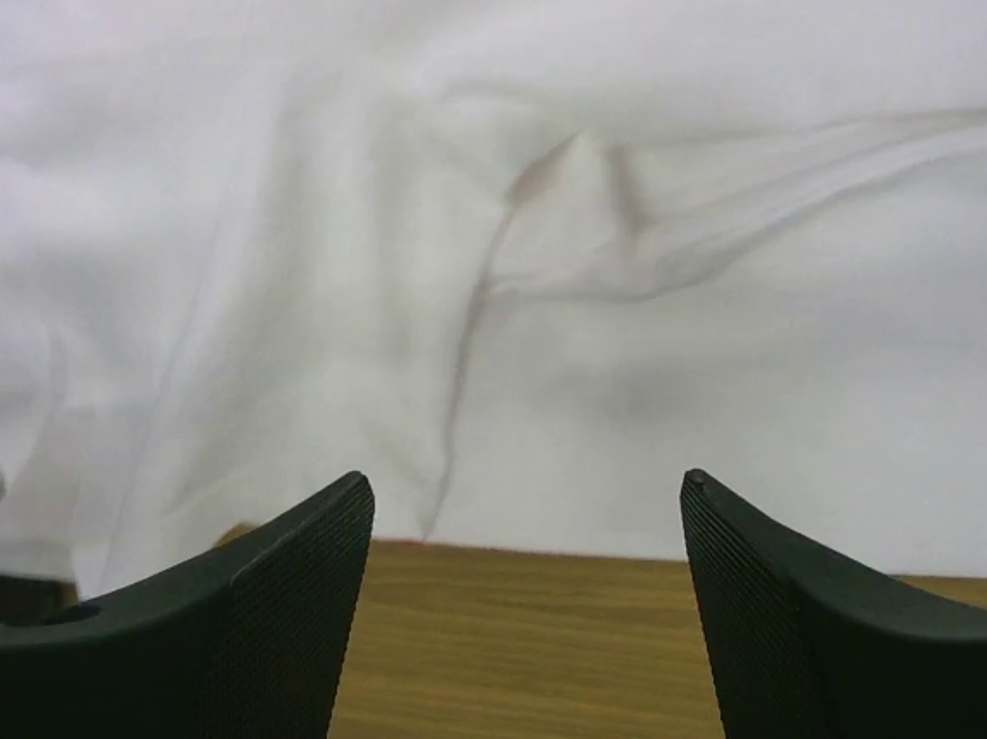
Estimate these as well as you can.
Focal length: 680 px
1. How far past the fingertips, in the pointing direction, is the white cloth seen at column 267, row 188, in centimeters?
12.0 cm
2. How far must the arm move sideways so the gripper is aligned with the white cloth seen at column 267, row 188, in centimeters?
8.9 cm to the left
